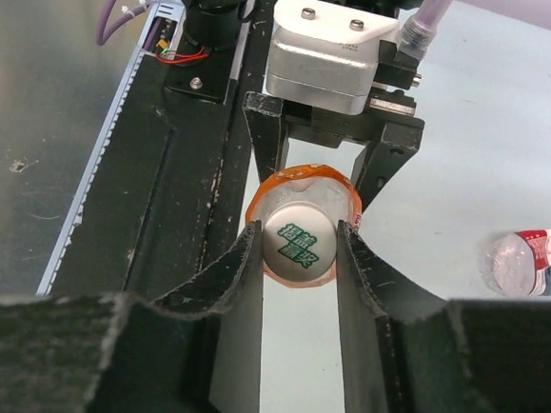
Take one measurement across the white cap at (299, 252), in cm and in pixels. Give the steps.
Actual size ≈ 3.2 cm
Endpoints: (299, 201), (299, 282)
Size in the image = 282 - 201 = 81 px
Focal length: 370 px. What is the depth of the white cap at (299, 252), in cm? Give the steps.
Depth = focal length × actual size / size in the image = 370 × 3.2 / 81 = 14.6 cm
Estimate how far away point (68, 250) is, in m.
0.34
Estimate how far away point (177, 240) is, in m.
0.37
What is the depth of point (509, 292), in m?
0.43
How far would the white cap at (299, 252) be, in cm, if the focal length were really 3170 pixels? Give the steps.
Depth = focal length × actual size / size in the image = 3170 × 3.2 / 81 = 125.2 cm
